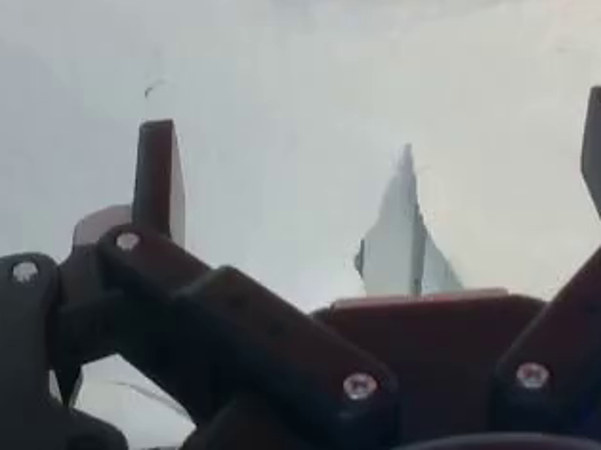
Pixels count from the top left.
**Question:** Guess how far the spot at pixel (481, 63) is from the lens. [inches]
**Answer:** 25.7 in

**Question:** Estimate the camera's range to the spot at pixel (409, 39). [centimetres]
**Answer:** 63.8 cm

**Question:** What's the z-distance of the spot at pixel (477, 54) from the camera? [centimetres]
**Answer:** 64.7 cm

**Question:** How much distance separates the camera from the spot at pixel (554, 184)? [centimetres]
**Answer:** 71.9 cm

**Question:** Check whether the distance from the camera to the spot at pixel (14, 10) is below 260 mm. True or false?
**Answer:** false

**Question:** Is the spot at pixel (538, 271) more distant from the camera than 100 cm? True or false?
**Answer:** false

